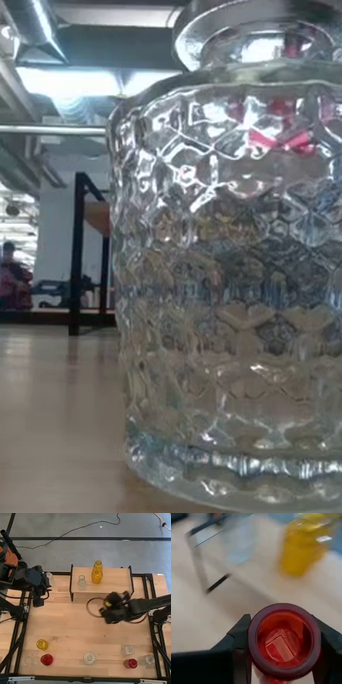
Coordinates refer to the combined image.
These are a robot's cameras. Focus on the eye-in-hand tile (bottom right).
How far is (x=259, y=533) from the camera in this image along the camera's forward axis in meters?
0.34

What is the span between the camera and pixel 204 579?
0.45 meters

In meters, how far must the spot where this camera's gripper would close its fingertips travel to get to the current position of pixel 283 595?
0.15

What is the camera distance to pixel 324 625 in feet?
0.27

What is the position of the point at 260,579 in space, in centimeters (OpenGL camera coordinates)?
(0.8, 3.4, -27.1)

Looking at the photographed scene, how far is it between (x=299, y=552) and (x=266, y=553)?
86mm

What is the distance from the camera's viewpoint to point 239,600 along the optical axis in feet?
1.37

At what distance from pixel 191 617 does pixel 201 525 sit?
21.0 cm

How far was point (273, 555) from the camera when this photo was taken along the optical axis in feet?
1.00

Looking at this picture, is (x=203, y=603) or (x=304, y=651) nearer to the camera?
(x=304, y=651)

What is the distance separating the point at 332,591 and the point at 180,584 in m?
0.38

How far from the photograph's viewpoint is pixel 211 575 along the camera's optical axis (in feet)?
1.49

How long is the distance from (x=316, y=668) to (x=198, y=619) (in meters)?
0.35

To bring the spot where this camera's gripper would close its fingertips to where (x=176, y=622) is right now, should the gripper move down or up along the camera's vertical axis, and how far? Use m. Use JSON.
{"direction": "down", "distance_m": 0.038}

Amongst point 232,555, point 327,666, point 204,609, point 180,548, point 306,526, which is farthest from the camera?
point 180,548

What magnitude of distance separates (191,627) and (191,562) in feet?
0.70

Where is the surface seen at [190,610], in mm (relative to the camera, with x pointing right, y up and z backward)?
(-162, -31, -391)

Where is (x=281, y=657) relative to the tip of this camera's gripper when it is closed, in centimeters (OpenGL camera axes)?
(-0.5, -1.2, 3.2)

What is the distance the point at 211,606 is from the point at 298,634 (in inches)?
13.76

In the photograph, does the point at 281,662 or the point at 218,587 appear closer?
the point at 281,662

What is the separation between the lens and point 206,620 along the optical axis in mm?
379

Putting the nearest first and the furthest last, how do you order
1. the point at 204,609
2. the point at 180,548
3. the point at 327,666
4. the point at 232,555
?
the point at 327,666 < the point at 232,555 < the point at 204,609 < the point at 180,548

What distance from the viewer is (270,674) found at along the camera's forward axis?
68 mm

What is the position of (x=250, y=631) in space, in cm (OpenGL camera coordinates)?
(-0.3, -1.6, -7.7)

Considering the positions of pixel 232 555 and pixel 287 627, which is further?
pixel 232 555

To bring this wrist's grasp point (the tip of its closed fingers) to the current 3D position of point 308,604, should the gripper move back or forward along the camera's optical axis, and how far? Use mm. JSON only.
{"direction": "forward", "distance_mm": 142}

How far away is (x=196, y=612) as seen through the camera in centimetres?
39.0
